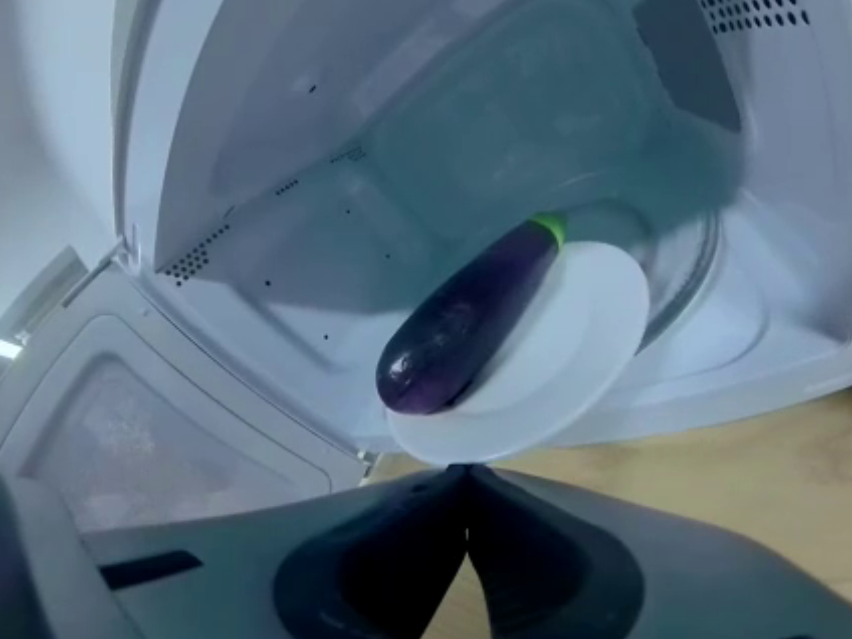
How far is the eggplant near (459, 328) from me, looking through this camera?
Depth: 13.7 cm.
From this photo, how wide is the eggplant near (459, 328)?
4.0 cm
